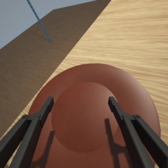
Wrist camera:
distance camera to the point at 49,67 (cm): 184.1
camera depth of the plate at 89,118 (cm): 18.2
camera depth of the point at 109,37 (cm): 33.9
